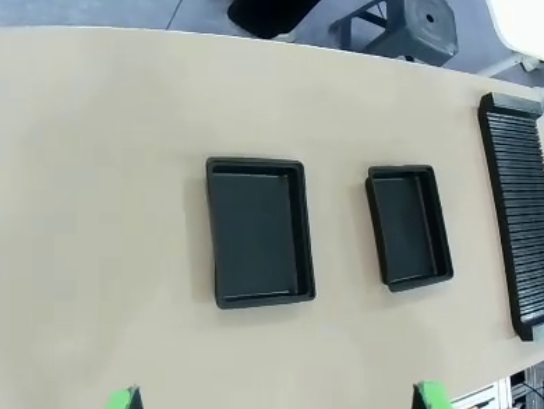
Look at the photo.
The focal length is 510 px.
Need depth of the spot at [59, 305] from the camera. Answer: roughly 53.9 centimeters
I'd like to know which is nearer the camera: the spot at [371, 87] or the spot at [272, 288]. Answer: the spot at [272, 288]
Is the spot at [170, 6] out past 300 centimeters from the camera? Yes or no? Answer: no
What's the z-distance of the spot at [84, 274] from the camera? Answer: roughly 55.8 centimeters
How far back from the lens is the spot at [113, 268]? Answer: roughly 57.6 centimeters
i need the depth for the spot at [76, 380] Answer: roughly 52.8 centimeters
